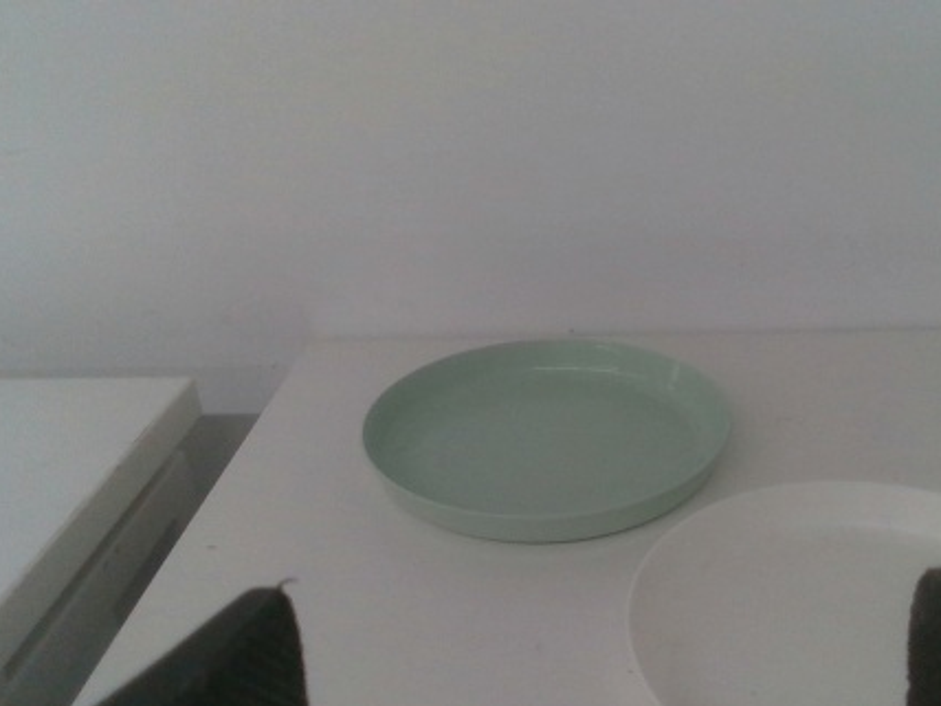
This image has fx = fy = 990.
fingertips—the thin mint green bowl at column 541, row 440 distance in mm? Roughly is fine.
416
